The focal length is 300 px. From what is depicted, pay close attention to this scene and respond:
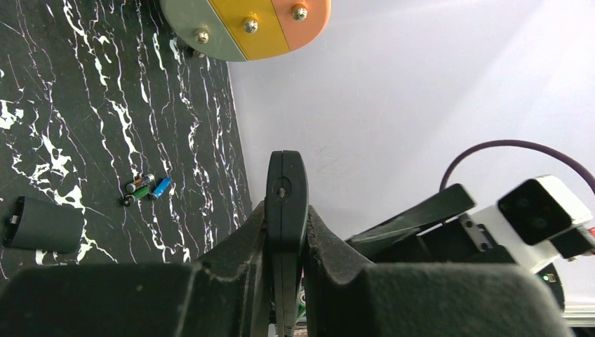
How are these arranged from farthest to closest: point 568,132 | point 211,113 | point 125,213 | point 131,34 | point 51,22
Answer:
point 568,132, point 211,113, point 131,34, point 125,213, point 51,22

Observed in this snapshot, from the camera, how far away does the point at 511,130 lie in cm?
69.7

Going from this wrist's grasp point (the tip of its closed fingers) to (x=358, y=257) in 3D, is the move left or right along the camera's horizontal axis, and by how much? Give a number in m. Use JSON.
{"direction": "right", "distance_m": 0.020}

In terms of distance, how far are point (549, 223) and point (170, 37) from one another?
0.527m

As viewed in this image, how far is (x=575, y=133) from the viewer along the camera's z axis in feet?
2.215

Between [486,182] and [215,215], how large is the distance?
64.7cm

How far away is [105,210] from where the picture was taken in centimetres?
31.6

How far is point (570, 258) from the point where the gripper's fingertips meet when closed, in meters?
0.222

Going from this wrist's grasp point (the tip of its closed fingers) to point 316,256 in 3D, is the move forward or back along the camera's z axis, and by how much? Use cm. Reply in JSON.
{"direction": "back", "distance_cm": 6.7}

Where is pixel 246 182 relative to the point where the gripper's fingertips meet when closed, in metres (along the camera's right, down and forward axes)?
(-0.113, 0.010, 0.621)

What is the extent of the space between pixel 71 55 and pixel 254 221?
29.9 cm

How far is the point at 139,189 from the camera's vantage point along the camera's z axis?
36.4 centimetres

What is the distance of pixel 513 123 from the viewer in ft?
2.275

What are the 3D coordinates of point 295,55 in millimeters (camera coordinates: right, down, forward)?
(9, -291, 758)

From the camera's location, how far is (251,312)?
0.062m

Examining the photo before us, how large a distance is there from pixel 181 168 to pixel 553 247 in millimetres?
447

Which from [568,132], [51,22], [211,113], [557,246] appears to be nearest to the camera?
[557,246]

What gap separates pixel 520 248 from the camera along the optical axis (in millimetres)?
235

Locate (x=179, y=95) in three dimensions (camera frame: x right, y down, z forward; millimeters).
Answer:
(-182, -123, 491)

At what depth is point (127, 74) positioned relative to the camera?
371 mm

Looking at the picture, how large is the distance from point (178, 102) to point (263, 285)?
45.9cm

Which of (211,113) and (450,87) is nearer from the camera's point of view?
(211,113)

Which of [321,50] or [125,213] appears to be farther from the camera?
[321,50]

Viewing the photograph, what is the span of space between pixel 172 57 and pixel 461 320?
52.9 cm

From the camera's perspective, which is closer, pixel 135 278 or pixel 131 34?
pixel 135 278

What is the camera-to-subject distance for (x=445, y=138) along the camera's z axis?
0.731 meters

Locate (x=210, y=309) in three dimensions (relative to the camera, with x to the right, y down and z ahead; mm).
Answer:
(-12, 20, 44)
